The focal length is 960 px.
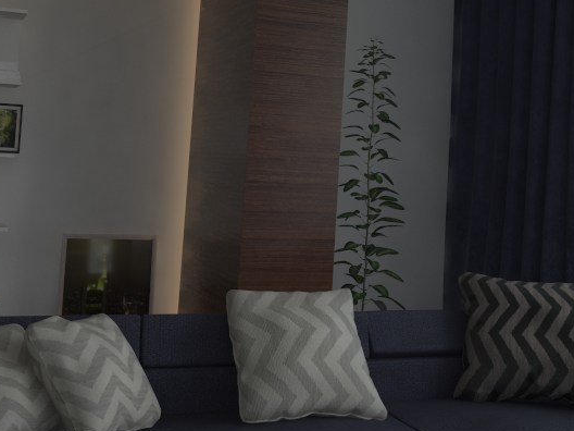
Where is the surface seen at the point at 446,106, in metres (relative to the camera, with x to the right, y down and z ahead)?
(0.98, -0.67, 5.87)

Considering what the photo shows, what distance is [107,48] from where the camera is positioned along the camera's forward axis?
17.3 ft

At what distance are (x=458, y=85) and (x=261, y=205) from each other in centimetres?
194

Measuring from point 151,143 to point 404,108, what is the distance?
5.02ft

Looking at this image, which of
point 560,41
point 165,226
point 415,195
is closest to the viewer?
point 560,41

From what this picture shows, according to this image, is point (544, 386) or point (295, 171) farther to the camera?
point (295, 171)

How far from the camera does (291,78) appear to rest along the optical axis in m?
4.42

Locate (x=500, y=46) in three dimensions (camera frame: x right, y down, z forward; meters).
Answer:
(1.21, -0.95, 5.30)

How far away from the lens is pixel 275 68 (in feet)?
14.4

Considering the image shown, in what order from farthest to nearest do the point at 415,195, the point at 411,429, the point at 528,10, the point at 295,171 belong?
the point at 415,195 > the point at 528,10 > the point at 295,171 > the point at 411,429

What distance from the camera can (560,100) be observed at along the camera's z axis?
189 inches

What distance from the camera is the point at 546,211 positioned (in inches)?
191

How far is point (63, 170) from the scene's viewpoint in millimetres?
5253

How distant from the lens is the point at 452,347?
3676mm

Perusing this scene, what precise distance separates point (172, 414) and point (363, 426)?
2.07 ft

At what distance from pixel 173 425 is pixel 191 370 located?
209 millimetres

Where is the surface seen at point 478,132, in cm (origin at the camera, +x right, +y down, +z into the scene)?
(111, -48, 552)

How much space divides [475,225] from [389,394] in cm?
219

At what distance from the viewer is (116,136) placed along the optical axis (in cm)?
533

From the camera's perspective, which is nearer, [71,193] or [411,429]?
[411,429]

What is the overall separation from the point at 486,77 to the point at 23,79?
257 centimetres

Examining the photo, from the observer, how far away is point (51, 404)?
2.91 meters

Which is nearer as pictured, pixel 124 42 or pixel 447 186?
pixel 124 42
